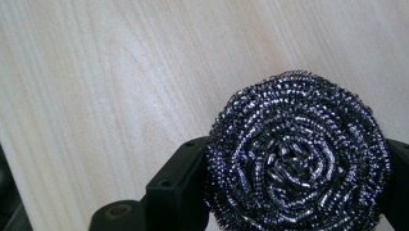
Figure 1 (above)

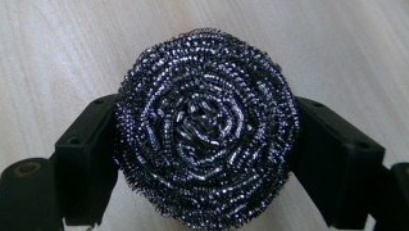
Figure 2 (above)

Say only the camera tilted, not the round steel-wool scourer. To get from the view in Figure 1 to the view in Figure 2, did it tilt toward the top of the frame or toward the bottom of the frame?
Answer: toward the bottom of the frame
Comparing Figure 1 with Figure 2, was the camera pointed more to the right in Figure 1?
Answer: no
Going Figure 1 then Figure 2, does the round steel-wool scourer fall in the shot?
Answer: no
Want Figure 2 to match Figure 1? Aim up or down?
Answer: up
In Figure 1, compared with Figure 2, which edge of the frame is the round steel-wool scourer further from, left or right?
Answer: left
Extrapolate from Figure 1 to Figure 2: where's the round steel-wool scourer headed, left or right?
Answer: left
